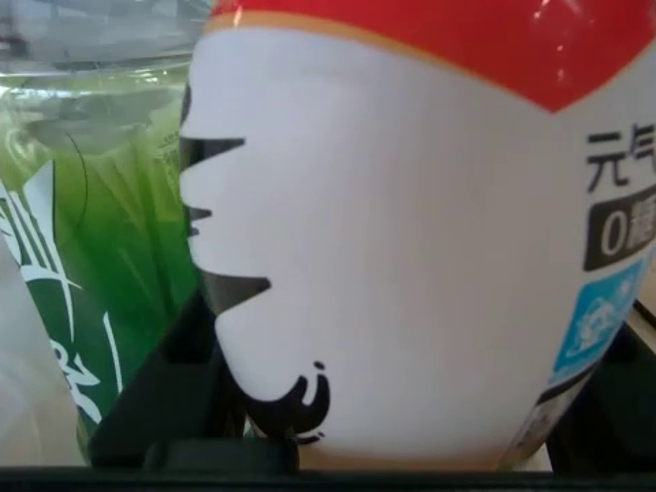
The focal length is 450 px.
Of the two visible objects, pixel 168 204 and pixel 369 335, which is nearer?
pixel 369 335

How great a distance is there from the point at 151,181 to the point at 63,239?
0.02 meters

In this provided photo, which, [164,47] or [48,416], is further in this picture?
[48,416]

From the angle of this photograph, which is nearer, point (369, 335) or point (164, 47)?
point (369, 335)

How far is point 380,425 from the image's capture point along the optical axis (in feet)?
0.21

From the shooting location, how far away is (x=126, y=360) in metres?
0.13

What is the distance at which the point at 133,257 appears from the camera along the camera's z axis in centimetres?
11.4

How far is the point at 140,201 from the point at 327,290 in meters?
0.07

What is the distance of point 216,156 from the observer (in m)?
0.06

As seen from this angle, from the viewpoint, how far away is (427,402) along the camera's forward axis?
63 mm

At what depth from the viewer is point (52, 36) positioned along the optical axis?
0.273 ft

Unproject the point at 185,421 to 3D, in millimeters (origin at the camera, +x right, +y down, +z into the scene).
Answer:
(-22, 27, 71)

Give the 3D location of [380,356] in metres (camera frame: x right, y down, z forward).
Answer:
(0.007, 0.015, 0.061)

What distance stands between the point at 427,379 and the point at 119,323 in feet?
0.30

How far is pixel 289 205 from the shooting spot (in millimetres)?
57

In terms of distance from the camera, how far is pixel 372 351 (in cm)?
6.1

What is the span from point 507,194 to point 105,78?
8.0 cm

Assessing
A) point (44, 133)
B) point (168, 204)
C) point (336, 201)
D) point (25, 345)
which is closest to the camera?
point (336, 201)

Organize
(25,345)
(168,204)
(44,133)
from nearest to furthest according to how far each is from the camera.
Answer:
1. (44,133)
2. (168,204)
3. (25,345)

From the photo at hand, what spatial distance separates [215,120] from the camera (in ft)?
0.20

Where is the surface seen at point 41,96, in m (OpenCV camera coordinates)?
(-0.055, -0.029, 0.089)

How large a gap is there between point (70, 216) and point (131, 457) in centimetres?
6.0
